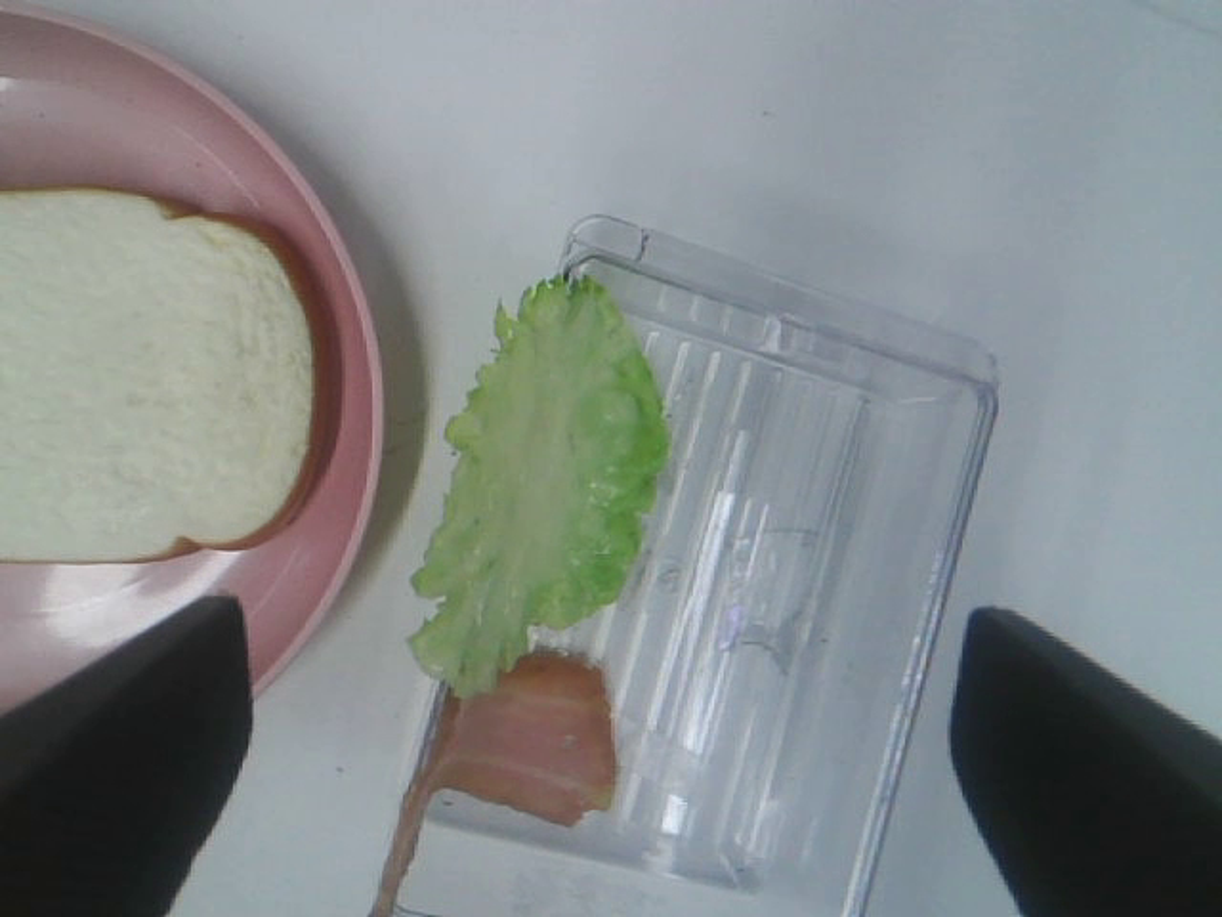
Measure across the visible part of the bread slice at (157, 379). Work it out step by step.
Physical span ~ 9.6 cm
Edges: (157, 201), (157, 556)
Apparent span = 556 - 201 = 355 px
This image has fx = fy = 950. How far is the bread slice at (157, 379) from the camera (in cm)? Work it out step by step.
Depth = focal length * physical span / apparent span = 950 * 9.6 / 355 = 25.7 cm
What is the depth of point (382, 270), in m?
0.293
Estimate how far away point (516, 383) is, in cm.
22.7
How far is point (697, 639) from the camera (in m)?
0.313
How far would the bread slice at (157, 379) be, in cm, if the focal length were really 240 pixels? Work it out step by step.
Depth = focal length * physical span / apparent span = 240 * 9.6 / 355 = 6.5 cm
